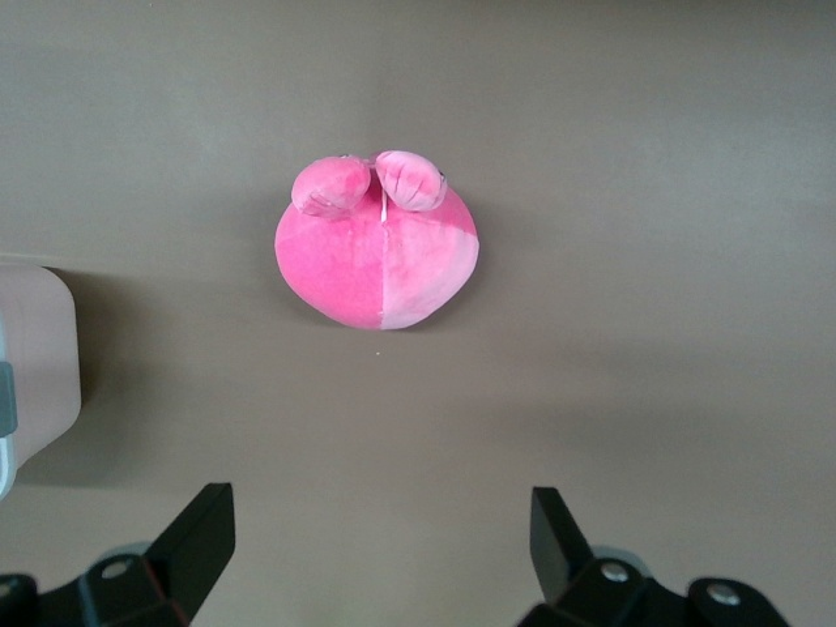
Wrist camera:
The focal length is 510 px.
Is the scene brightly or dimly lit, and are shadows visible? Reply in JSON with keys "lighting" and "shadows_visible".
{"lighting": "dim", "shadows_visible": true}

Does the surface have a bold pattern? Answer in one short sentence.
No, it is plain grey with no bold pattern.

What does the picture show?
A pink plush toy lies on a plain grey surface between a pale container at the left edge and two black gripper fingers at the bottom.

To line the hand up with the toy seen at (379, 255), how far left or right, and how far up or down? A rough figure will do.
You'd go 1 in left and 3 in up.

